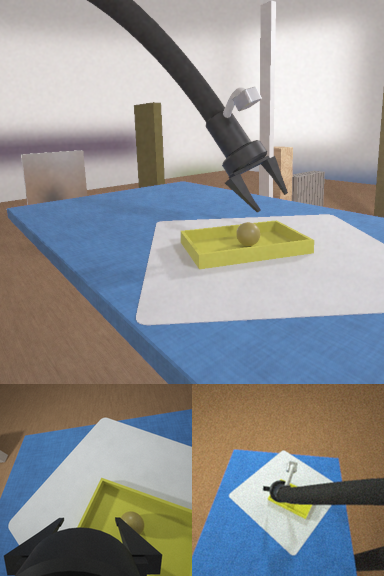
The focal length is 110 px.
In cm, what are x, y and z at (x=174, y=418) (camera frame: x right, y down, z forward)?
(19.9, -15.6, 27.3)

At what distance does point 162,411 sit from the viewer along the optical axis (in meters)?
1.157

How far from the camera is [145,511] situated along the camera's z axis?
204mm

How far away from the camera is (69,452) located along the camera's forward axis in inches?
12.22

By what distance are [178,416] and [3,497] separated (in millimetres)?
507

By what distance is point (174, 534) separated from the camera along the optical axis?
18.0 cm

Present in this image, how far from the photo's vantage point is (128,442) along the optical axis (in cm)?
27.5

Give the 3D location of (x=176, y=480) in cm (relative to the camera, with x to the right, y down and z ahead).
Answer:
(16.0, 0.1, 21.5)

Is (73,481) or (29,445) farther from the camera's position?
(29,445)

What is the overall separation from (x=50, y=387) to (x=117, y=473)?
247.5cm

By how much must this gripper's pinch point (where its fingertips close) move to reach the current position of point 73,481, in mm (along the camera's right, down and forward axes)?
(-45, -52, 110)

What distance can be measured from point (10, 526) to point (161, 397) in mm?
1720

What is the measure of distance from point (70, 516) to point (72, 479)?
0.286 ft

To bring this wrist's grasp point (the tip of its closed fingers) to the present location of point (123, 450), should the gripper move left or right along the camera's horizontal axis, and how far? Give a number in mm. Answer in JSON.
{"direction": "right", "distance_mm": 77}

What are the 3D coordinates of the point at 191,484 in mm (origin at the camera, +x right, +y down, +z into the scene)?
(182, 8, 206)

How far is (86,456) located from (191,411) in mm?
285

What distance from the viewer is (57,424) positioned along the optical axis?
1.484 meters

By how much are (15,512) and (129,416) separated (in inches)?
54.49

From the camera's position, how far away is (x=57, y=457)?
1.030ft

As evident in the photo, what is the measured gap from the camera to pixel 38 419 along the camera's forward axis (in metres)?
1.631

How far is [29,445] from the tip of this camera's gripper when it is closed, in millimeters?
340

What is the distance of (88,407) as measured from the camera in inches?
58.04
